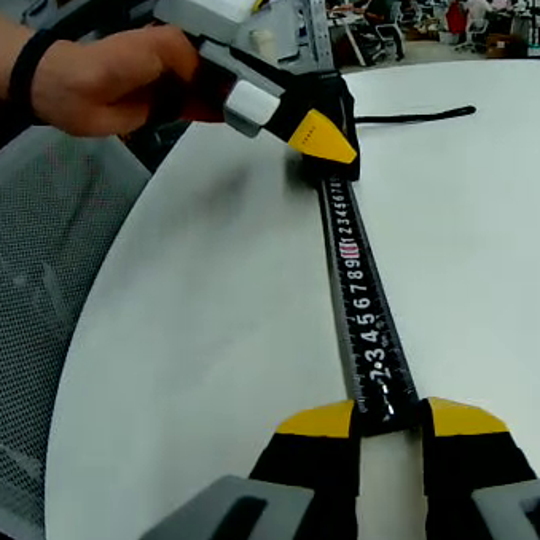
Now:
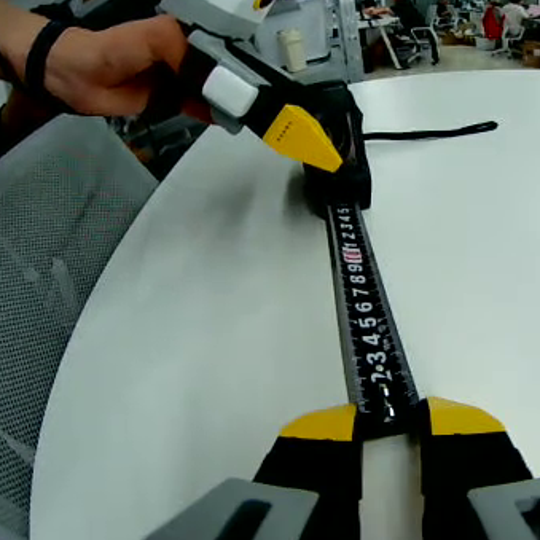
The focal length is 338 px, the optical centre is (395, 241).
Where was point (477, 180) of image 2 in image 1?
[452, 154]
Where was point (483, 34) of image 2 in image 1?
[447, 28]
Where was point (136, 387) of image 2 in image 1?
[158, 349]
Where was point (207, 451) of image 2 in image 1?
[239, 390]
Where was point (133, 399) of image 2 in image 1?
[156, 359]
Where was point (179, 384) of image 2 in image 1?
[203, 338]
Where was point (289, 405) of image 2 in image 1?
[312, 337]
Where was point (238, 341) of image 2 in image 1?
[257, 294]
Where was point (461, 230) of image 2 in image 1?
[442, 193]
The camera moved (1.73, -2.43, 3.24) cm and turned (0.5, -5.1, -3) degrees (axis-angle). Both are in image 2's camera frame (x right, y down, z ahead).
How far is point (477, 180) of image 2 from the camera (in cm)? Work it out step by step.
In image 1: (452, 154)
Lens distortion: small
With the camera's turn undone = (452, 154) rotated by (-0.5, 5.1, 3) degrees = (488, 159)
Parallax in y = 159 - 180 = -21 px
Pixels from centre = 159 - 241 = -82 px
Depth = (focal length × move down - pixels from centre × move ahead) / parallax = (338 × (-2.43) - (-82) × 3.24) / (-21) = (-821.34 - (-265.68)) / (-21) = -555.66 / (-21) = 26.5 cm
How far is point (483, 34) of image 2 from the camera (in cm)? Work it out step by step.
In image 1: (447, 28)
Lens distortion: too large to triangulate
Depth ≈ 450.9 cm
